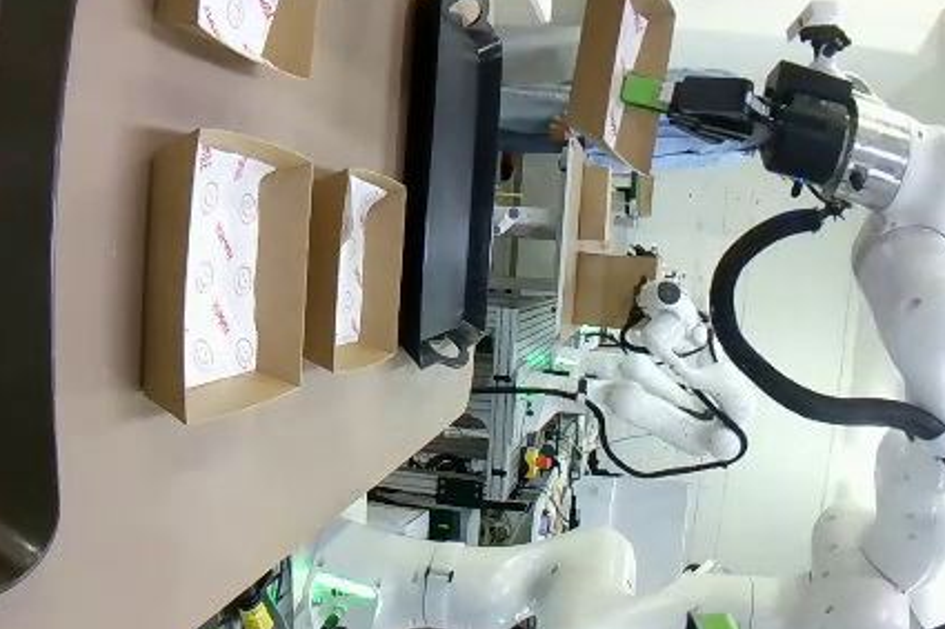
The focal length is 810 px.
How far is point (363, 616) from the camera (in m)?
0.95
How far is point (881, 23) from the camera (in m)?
3.77
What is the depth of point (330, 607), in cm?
94.2
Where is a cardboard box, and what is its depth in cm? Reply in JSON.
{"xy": [183, 165], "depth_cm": 35.7}
